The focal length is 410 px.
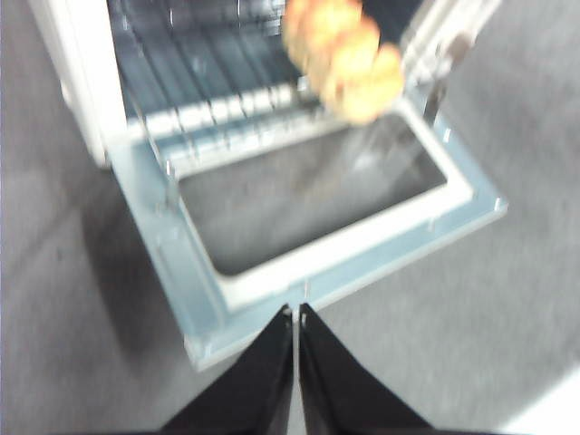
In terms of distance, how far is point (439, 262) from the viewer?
373 millimetres

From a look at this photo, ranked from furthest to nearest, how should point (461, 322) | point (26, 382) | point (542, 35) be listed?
point (542, 35), point (461, 322), point (26, 382)

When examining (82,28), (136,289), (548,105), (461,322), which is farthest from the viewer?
(548,105)

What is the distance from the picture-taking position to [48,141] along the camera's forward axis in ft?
1.077

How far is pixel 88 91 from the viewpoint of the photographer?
0.237 metres

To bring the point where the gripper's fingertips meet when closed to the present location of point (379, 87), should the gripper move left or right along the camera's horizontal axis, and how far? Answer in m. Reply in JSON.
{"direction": "right", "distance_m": 0.058}

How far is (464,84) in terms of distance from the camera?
1.629ft

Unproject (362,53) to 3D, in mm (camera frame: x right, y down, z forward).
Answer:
(45, -113, 285)

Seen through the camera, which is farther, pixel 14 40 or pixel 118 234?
pixel 14 40

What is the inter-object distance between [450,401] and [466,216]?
148 mm

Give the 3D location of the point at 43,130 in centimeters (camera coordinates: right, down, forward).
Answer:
(-20.3, -7.0, 33.2)

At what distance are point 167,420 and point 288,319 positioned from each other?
0.206 m

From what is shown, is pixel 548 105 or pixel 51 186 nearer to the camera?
pixel 51 186

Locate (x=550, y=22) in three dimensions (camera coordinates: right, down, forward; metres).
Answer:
(0.379, -0.293, 0.615)

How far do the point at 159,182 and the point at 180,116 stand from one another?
52 mm

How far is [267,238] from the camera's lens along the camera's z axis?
0.340m

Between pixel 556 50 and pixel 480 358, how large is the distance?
19.01 inches

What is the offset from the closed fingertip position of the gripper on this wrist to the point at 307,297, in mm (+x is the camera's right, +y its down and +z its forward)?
(8, 28, 148)

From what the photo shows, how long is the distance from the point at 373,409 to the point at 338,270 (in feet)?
0.742

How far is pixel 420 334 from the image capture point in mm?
336

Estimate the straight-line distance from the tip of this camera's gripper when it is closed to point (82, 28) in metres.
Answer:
0.173

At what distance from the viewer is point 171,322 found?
0.958 feet

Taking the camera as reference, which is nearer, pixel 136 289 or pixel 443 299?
pixel 136 289

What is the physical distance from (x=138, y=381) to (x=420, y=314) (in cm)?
22.1

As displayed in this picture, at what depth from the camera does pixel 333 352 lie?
89mm

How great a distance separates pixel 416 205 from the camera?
1.121 ft

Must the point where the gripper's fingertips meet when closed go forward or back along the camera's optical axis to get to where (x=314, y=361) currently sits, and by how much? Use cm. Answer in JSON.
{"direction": "back", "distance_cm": 4.7}
